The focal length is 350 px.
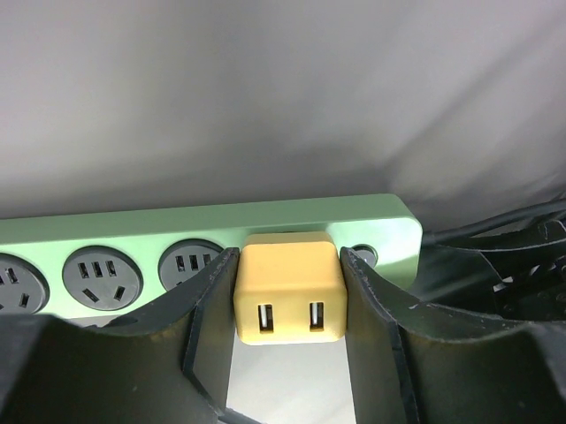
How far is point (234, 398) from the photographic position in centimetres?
28.0

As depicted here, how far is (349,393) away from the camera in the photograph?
0.301 m

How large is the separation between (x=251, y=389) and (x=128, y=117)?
0.740ft

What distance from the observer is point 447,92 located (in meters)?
0.189

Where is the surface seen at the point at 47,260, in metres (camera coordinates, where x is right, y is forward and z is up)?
(-0.114, 0.162, -0.023)

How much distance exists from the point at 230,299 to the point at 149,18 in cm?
12.8

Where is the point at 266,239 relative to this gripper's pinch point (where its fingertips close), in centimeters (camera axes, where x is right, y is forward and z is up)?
(-1.0, 0.5, 0.7)

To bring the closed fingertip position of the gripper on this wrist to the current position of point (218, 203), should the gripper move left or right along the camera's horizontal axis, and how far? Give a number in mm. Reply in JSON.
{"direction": "left", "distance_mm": 40}

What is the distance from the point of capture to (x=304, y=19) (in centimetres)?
16.2

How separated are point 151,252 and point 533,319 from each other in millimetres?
202

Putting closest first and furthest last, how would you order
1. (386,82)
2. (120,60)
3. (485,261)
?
(120,60), (386,82), (485,261)

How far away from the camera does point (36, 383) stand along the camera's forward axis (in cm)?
3.6

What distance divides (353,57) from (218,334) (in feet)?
0.474

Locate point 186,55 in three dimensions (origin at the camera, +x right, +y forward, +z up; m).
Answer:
(-0.048, 0.161, 0.074)

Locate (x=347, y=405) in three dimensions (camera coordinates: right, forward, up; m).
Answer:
(0.054, 0.309, -0.174)

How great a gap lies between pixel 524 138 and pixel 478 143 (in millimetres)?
32

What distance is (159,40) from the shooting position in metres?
0.157

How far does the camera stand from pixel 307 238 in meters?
0.153

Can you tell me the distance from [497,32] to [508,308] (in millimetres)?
153

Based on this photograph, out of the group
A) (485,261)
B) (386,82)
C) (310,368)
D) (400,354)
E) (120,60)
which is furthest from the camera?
(310,368)

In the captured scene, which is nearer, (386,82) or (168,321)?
(168,321)

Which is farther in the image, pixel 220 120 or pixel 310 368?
pixel 310 368

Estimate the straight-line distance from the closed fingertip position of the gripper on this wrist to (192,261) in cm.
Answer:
5.0

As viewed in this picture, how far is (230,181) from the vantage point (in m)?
0.193

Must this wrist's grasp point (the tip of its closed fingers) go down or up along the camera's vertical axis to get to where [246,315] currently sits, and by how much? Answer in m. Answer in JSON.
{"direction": "down", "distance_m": 0.019}

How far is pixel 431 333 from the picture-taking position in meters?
0.062

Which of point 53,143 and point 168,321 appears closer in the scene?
point 168,321
